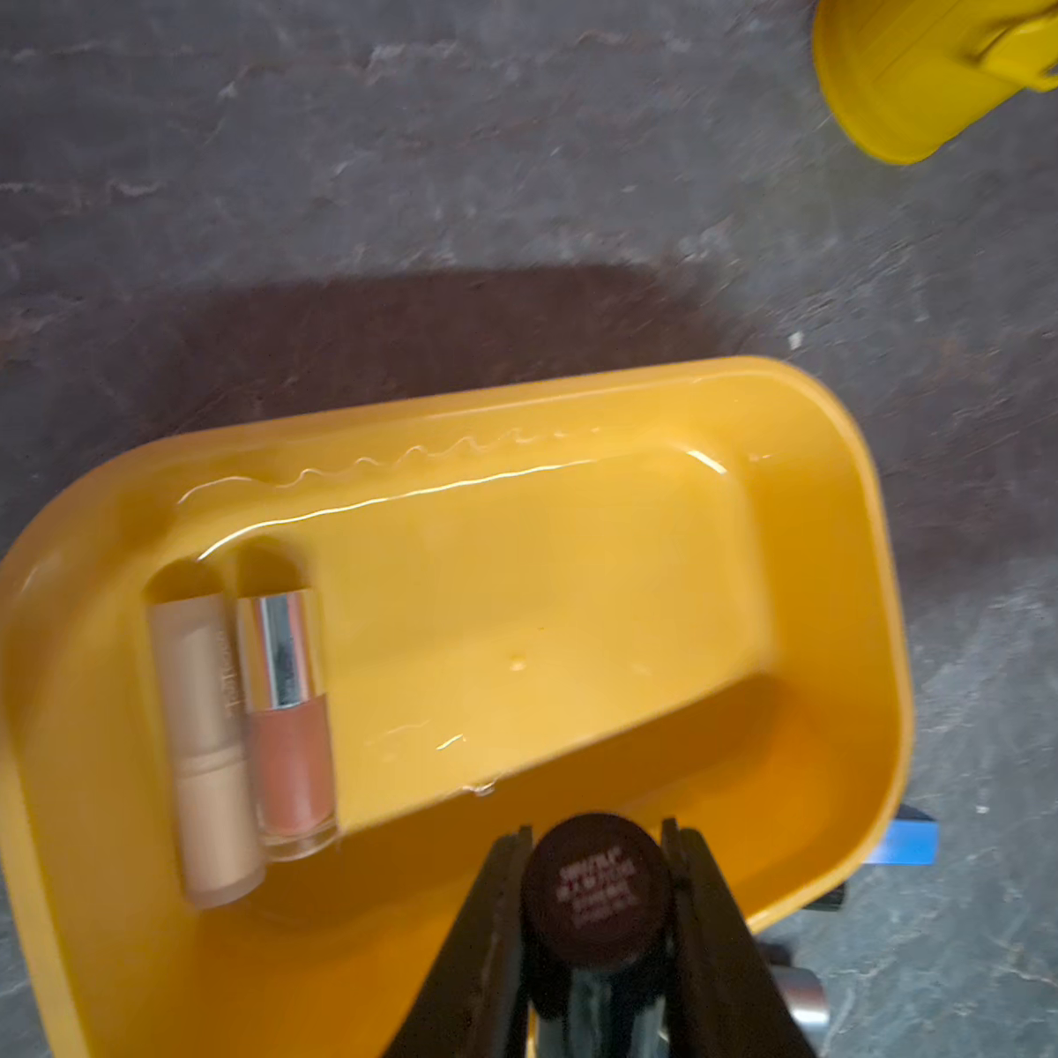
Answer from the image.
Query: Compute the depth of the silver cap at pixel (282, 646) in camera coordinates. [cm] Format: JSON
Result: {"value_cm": 17.8}
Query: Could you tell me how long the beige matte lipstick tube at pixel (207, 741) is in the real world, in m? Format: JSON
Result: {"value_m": 0.084}
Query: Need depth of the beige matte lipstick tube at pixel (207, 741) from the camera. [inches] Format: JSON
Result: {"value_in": 6.8}
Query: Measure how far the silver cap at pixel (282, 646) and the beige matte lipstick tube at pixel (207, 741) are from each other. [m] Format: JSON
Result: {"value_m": 0.032}
